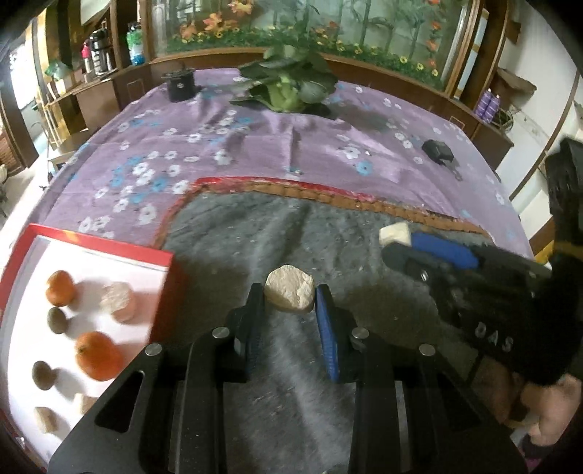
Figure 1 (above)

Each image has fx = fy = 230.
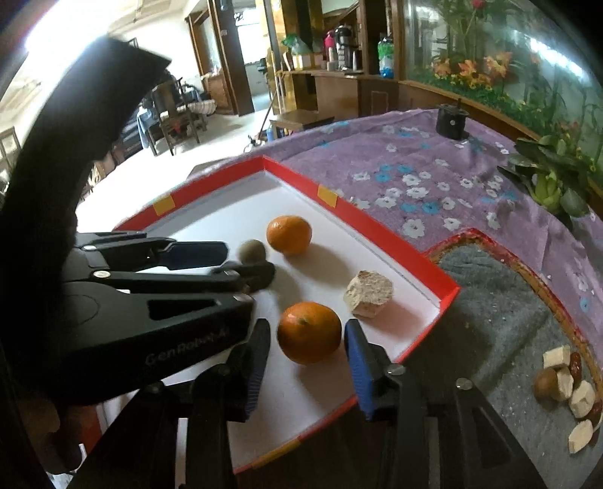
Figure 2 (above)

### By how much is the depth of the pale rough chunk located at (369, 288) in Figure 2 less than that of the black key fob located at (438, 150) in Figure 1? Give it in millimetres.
162

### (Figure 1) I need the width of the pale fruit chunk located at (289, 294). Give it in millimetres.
27

